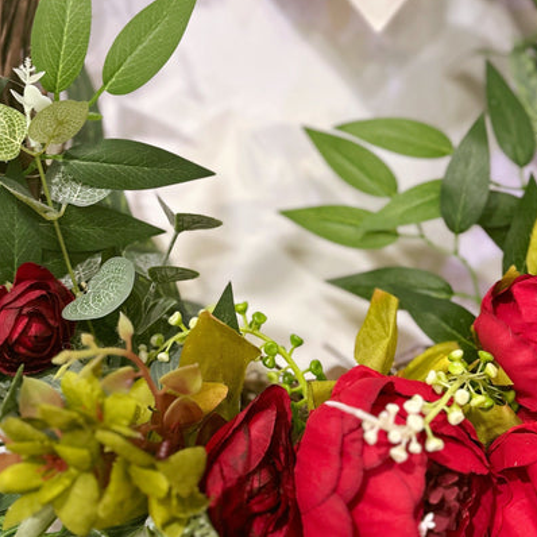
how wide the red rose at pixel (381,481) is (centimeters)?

7.5cm.

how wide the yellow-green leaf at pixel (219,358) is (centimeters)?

3.0cm.

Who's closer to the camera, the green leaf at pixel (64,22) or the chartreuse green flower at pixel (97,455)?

The chartreuse green flower.

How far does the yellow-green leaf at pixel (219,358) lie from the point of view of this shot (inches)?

17.9in.

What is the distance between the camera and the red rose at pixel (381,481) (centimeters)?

41.4cm.

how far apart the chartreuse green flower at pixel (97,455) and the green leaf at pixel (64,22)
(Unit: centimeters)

17.9cm.

